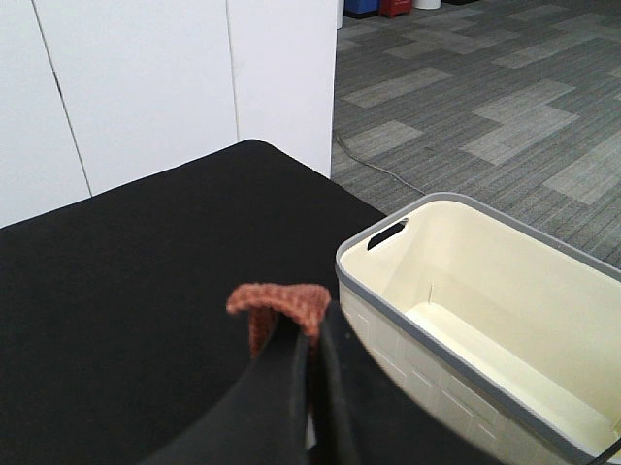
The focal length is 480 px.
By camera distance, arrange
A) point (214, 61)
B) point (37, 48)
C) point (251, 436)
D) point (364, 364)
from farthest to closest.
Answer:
point (214, 61), point (37, 48), point (364, 364), point (251, 436)

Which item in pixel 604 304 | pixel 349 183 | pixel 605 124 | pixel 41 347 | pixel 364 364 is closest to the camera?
pixel 364 364

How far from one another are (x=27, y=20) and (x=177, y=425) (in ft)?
2.409

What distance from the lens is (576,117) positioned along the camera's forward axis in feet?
9.494

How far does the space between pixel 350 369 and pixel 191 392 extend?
2.098ft

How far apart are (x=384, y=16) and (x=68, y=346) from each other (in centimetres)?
471.2

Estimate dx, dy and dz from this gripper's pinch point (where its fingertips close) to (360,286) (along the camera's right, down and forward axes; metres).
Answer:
(0.060, 0.055, 0.432)

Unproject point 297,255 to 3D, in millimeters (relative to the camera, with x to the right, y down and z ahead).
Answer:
(-21, 82, 890)

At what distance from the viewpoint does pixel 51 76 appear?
3.016 ft

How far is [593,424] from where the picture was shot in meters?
0.623

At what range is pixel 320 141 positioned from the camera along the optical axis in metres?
1.556

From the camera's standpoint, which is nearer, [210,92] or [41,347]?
[41,347]

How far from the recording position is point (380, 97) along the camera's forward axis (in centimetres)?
319.0

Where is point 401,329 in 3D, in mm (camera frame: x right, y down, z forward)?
(101, 130, 526)

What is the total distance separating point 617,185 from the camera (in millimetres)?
2303

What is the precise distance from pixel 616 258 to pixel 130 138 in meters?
1.831

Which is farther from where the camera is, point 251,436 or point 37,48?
point 37,48

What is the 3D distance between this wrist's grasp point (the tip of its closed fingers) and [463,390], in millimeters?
427

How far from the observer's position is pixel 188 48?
109.0 centimetres

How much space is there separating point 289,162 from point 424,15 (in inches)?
165.99

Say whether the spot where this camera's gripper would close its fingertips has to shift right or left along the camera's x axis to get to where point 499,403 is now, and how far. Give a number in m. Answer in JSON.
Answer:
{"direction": "right", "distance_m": 0.179}

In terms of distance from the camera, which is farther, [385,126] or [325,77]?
[385,126]

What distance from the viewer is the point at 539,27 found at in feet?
14.404

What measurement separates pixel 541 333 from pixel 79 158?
0.926 metres

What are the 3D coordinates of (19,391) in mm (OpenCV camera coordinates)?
(-398, 249, 666)

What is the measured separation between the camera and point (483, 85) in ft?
10.875

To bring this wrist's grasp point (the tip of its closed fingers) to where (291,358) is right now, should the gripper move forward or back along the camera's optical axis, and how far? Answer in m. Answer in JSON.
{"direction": "back", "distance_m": 0.032}
